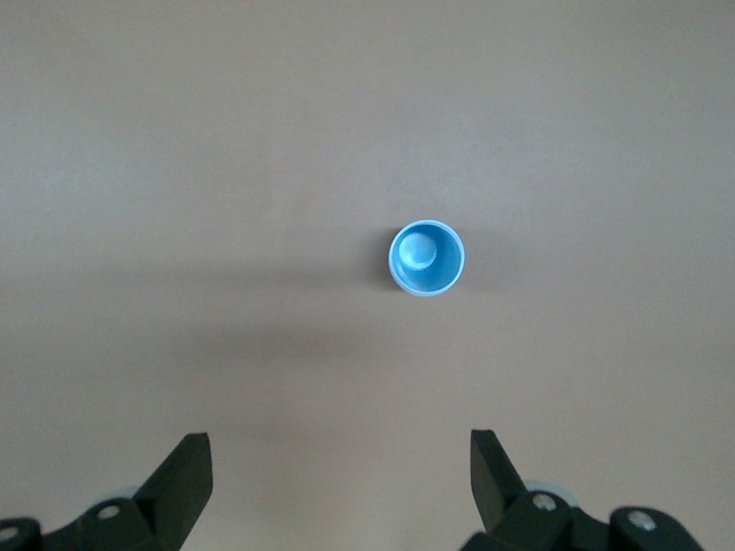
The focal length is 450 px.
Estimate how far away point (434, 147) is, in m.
0.551
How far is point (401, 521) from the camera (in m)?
0.617
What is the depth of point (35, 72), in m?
0.551
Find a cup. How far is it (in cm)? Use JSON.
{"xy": [427, 249], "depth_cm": 56.1}
